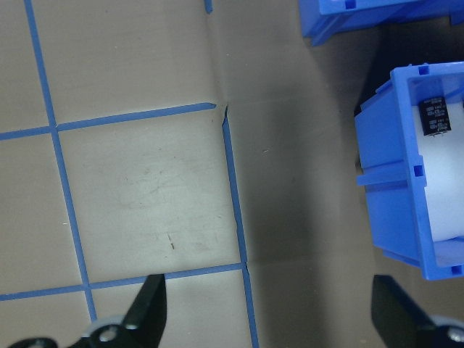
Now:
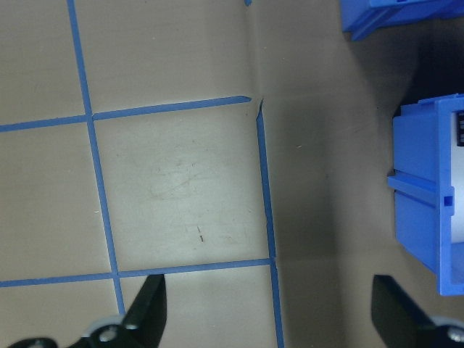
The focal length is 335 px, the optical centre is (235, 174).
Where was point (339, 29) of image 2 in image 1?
[300, 35]
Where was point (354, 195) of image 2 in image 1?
[321, 197]
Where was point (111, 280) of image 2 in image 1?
[82, 292]
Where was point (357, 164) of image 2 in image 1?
[323, 167]
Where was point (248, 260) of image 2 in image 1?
[220, 266]
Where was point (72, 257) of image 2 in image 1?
[41, 270]
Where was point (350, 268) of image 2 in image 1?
[321, 269]
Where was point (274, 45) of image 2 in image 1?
[236, 52]
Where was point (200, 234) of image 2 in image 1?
[171, 242]
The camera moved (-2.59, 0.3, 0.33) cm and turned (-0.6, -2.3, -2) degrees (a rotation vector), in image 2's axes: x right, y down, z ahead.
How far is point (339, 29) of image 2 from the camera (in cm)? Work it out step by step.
Match in image 1: (300, 35)
Lens distortion: small
Without the rotation = (300, 35) rotated by (0.6, 2.3, 2) degrees = (319, 32)
Shift in x = 319 − 339 = -20 px
Pixels from centre = 319 − 235 = 84 px
Depth = (focal length × move right − pixels from centre × move ahead) ÷ shift = (335 × (-2.59) − 84 × 0.33) ÷ (-20) = (-867.65 − 27.72) ÷ (-20) = -895.37 ÷ (-20) = 44.8 cm
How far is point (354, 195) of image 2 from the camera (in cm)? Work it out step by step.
Match in image 1: (321, 197)
Lens distortion: small
Without the rotation = (321, 197) rotated by (0.6, 2.3, 2) degrees = (335, 197)
Shift in x = 335 − 354 = -19 px
Pixels from centre = 335 − 235 = 100 px
Depth = (focal length × move right − pixels from centre × move ahead) ÷ shift = (335 × (-2.59) − 100 × 0.33) ÷ (-19) = (-867.65 − 33) ÷ (-19) = -900.65 ÷ (-19) = 47.4 cm
